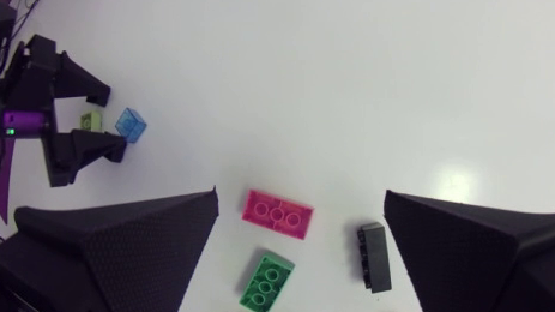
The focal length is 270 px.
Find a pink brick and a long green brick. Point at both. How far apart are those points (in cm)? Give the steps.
Pink brick: at (273, 213), depth ≈ 24.9 cm
Long green brick: at (273, 268), depth ≈ 24.2 cm
Offset across the image ≈ 5.7 cm
Depth offset = 24.9 − 24.2 = 0.7 cm
Distance = √(offset across the image² + depth offset²) = √(5.7² + 0.7²) = 5.7 cm
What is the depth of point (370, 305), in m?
0.23
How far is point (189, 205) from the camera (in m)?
0.08
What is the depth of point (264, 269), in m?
0.24
